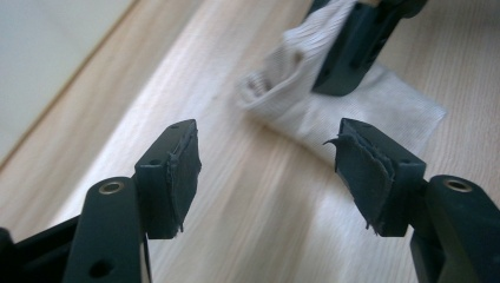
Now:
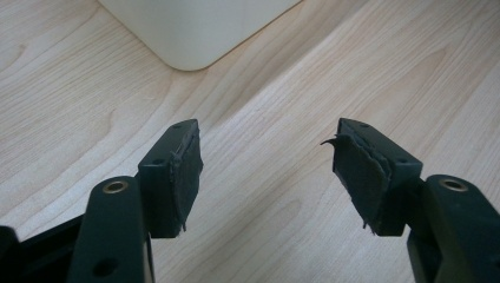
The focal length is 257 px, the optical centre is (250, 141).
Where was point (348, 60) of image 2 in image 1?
hidden
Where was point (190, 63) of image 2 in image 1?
out of view
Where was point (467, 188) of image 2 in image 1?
on the gripper
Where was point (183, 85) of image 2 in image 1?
out of view
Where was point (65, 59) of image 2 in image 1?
out of view
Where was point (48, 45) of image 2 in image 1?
out of view
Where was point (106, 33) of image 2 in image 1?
out of view
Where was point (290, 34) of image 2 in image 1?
[40, 176]
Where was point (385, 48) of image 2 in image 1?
hidden
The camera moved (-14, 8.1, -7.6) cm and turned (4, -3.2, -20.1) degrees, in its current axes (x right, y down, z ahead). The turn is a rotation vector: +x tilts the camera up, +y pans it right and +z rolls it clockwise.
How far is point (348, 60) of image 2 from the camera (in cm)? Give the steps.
Same point in image 1: hidden, so can't triangulate
Depth ≈ 20.9 cm
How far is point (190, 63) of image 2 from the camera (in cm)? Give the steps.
Same point in image 1: out of view, so can't triangulate
Depth ≈ 18.2 cm
